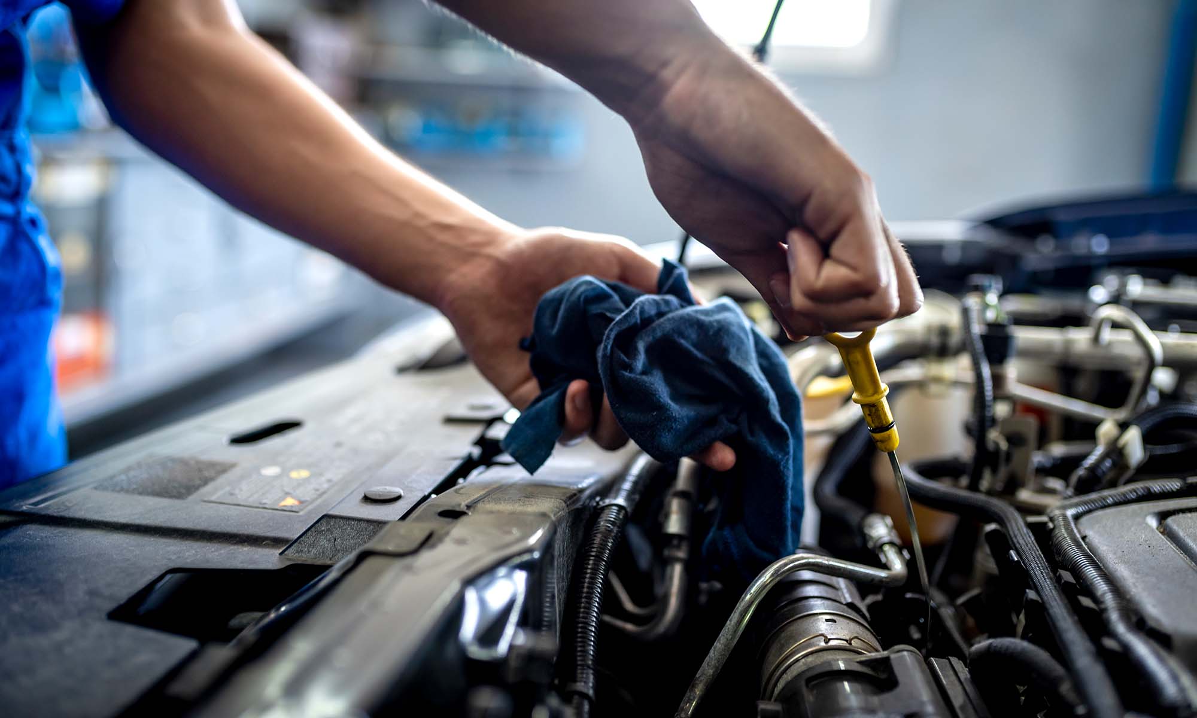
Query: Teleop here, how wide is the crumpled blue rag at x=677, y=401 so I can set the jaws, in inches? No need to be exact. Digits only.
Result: 6
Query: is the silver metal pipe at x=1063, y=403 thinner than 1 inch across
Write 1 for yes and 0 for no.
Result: 1
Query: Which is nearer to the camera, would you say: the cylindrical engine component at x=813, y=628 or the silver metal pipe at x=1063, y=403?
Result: cylindrical engine component
